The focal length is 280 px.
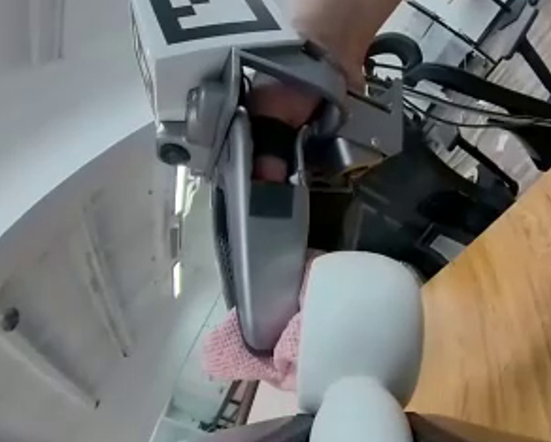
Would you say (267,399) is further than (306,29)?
Yes

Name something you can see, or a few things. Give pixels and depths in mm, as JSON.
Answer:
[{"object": "cloth", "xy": [229, 352], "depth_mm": 125}]

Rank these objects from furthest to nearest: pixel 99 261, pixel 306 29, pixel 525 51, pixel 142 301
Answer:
pixel 142 301, pixel 99 261, pixel 525 51, pixel 306 29

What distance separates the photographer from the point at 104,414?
14.786ft

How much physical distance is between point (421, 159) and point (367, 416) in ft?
2.699

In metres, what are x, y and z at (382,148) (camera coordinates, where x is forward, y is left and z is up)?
(0.160, -0.061, 0.045)

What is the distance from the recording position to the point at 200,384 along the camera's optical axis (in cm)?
526.8

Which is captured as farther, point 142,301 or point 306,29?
point 142,301

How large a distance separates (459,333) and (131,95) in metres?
2.338

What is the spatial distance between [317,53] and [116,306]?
5.546 m

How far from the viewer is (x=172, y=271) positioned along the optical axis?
555.7 cm

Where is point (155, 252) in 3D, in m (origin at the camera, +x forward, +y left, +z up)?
(5.556, 2.335, -0.548)

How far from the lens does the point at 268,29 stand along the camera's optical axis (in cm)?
12.1

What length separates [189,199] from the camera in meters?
4.805

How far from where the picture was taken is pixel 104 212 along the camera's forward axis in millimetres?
3767

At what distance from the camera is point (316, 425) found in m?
0.080

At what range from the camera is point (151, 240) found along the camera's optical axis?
533.3 cm

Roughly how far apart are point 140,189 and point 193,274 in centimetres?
201.6
